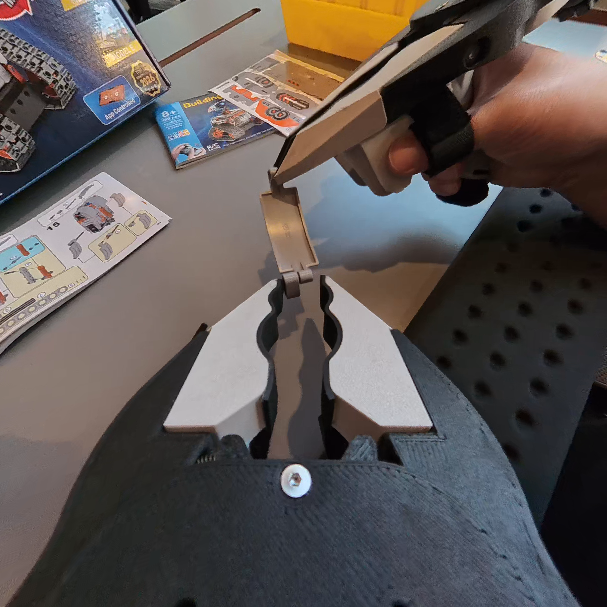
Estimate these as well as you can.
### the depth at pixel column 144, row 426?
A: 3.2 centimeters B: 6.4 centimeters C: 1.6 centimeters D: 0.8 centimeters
B

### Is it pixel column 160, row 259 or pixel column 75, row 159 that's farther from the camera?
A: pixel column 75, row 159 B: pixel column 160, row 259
A

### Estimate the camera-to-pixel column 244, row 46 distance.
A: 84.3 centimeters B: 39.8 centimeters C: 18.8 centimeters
B

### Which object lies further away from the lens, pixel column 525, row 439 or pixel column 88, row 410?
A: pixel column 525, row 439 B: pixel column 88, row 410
B

